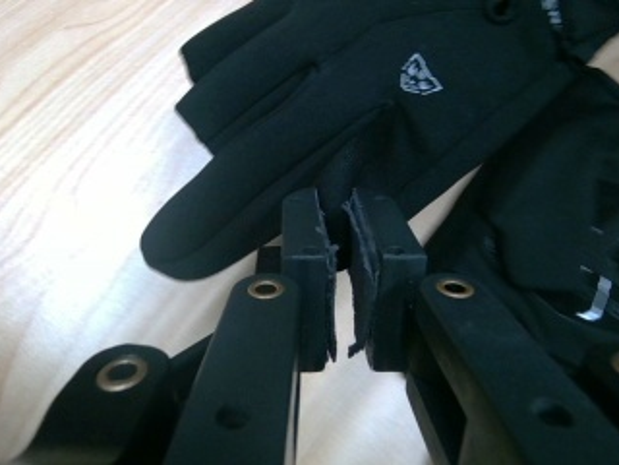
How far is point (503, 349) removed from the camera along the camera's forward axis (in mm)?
61

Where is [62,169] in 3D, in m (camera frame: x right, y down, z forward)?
(-0.112, -0.029, 0.189)

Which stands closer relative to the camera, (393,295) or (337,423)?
(393,295)

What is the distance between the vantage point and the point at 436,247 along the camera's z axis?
184mm

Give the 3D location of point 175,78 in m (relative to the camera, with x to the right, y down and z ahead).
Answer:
(-0.068, -0.078, 0.210)

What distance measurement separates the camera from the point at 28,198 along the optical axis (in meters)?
0.183

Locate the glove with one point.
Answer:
(360, 88)

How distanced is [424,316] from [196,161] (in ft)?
0.493

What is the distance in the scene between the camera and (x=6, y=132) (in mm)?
192

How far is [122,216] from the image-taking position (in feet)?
0.605

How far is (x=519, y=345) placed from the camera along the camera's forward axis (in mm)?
62

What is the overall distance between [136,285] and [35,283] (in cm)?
4.1

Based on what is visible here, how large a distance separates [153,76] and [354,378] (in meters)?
0.173

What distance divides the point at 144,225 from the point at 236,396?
0.146m

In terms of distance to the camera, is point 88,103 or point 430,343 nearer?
point 430,343

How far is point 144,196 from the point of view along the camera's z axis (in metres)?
0.188

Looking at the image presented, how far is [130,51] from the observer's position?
0.699ft
